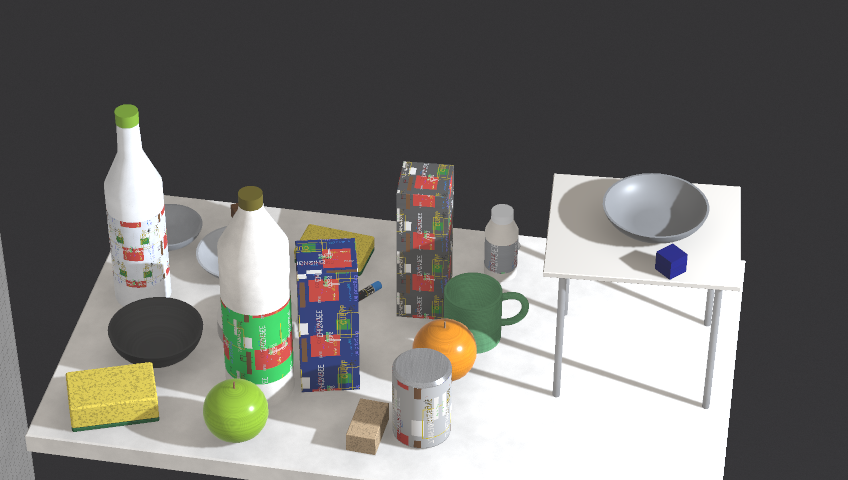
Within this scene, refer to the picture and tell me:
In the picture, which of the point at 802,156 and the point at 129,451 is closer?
the point at 129,451

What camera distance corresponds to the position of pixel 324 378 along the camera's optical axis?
2881 mm

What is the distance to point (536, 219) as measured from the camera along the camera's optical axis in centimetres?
429.8

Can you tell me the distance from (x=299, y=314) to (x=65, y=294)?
1.396m

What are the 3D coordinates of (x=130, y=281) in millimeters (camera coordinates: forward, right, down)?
(2990, -391, 55)

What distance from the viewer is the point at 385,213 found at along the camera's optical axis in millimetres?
4310

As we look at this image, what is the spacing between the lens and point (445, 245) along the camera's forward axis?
2.928 meters

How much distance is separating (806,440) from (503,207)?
3.393 ft

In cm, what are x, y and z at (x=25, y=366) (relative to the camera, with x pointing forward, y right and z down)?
(395.8, -70.3, 22.3)

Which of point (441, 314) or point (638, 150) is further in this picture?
point (638, 150)

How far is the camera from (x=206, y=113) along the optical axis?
456.9 centimetres

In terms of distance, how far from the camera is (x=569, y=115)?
4.570m

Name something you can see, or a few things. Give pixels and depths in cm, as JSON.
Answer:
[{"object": "can", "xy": [421, 398], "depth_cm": 275.5}]

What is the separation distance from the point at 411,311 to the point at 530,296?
0.168m

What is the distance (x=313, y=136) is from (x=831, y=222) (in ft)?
3.408

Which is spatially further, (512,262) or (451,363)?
(512,262)

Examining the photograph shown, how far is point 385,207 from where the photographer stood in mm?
4325

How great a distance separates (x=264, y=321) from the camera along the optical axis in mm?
2783
